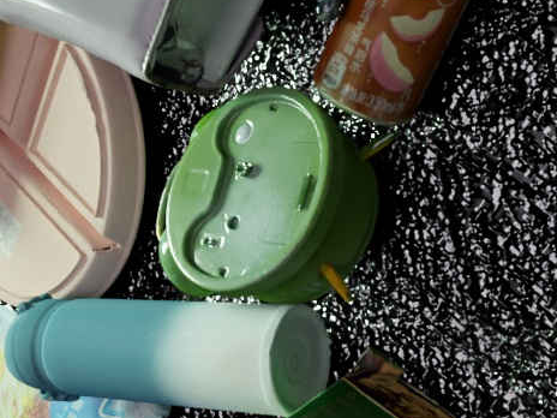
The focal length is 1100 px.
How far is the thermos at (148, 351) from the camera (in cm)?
67.3
